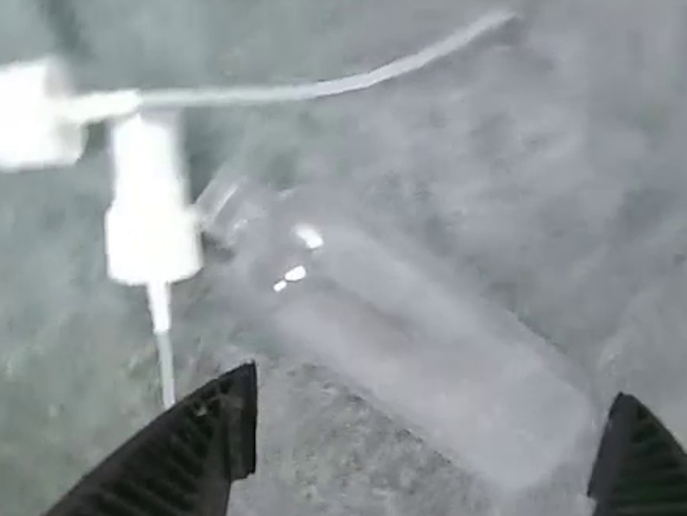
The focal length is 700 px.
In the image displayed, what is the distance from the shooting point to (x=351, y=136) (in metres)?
0.195

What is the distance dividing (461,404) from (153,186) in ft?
0.379

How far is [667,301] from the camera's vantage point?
0.742ft

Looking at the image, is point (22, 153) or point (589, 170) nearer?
point (22, 153)

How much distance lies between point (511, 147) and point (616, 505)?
0.126 m

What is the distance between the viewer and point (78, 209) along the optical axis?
18.8 centimetres

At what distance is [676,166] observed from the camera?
213 mm

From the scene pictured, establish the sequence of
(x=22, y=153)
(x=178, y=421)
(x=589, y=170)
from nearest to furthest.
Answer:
(x=178, y=421) < (x=22, y=153) < (x=589, y=170)

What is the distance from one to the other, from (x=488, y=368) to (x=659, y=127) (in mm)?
87

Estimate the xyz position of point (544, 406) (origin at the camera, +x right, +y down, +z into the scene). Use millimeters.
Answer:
(64, 48, 225)

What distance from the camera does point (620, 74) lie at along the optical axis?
0.665ft

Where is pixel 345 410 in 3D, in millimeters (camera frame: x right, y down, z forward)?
(0, 47, 215)

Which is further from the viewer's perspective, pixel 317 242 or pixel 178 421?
pixel 317 242

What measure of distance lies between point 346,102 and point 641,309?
115 mm

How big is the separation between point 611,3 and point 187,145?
122 millimetres

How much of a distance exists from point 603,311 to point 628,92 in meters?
0.066

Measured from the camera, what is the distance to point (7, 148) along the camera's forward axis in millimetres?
168

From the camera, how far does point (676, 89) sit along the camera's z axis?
0.207 m

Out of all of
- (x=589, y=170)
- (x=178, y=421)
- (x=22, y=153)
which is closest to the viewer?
(x=178, y=421)

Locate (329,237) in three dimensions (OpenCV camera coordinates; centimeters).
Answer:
(-0.4, -0.6, 20.0)

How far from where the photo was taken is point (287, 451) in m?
0.215

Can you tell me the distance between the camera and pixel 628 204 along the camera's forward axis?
0.213m
